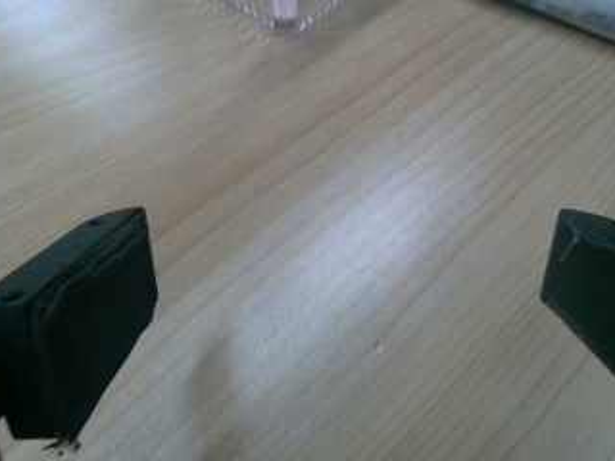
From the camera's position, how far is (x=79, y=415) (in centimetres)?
6.6

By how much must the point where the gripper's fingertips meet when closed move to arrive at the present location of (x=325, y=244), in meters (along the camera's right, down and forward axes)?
(-0.008, 0.003, 0.032)

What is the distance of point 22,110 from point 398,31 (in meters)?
0.169

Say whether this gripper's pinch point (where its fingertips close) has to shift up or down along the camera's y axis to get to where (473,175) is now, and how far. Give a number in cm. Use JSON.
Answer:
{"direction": "up", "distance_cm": 2.3}

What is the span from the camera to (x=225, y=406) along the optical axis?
0.393 feet

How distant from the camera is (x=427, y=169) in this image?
0.158 meters

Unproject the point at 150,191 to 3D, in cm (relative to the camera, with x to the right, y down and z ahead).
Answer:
(-5.7, -1.4, 15.5)

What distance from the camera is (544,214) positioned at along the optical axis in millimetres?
148

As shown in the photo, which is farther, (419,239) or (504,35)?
(504,35)

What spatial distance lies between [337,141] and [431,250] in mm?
57

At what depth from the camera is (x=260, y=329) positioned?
13.0cm

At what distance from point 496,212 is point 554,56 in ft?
0.313

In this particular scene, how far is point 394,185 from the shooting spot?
0.155 metres

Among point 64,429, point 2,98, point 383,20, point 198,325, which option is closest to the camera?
point 64,429

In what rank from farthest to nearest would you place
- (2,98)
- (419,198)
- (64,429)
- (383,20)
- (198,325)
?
(383,20) > (2,98) > (419,198) > (198,325) > (64,429)

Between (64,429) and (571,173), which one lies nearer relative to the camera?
(64,429)

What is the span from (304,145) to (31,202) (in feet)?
0.334

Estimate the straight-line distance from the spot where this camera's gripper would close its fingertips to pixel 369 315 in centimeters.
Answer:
3.3

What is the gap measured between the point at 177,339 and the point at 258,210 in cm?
5.1

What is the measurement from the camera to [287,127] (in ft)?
0.553

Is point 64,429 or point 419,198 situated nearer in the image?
point 64,429

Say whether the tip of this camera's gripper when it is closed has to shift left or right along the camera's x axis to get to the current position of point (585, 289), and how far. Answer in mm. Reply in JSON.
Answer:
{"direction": "right", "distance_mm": 37}

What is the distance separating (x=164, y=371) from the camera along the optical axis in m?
0.125

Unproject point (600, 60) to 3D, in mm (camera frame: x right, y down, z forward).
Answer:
(135, -78, 186)

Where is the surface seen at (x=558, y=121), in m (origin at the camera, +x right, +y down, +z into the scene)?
(0.104, -0.045, 0.168)

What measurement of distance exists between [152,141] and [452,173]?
4.62 inches

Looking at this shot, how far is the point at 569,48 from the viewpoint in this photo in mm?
190
